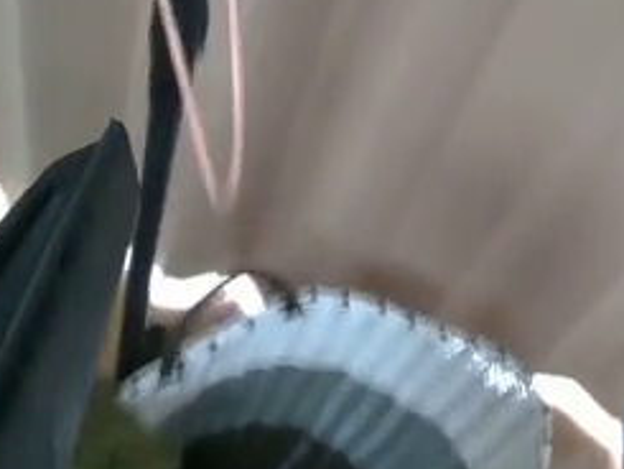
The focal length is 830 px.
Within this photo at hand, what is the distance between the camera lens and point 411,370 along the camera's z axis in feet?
2.832

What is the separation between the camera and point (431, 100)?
0.938m

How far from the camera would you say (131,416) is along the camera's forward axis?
688 millimetres

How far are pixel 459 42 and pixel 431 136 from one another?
0.499 ft

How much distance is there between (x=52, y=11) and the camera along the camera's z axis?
0.895 metres

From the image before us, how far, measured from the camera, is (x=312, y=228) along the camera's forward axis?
1.150m

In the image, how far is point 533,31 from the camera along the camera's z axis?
83.6cm

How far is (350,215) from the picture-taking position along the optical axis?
1.116 m

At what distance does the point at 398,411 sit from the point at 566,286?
13.61 inches

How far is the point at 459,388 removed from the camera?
2.815 feet

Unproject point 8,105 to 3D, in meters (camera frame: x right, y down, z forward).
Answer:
(-0.366, -0.157, 1.032)

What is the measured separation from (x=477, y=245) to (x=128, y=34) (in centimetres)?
52.1

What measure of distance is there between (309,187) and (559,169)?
0.322m

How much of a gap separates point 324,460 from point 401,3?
1.823ft

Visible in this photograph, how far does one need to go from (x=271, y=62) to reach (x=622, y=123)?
0.402 meters

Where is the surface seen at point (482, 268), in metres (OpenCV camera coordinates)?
(0.237, 0.047, 1.136)

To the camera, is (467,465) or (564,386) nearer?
(467,465)

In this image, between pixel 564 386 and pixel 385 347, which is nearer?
pixel 385 347

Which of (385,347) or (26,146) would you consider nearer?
(385,347)

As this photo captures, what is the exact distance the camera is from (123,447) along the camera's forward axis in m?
0.655

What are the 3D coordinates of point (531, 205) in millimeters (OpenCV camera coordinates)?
(279, -38, 1035)
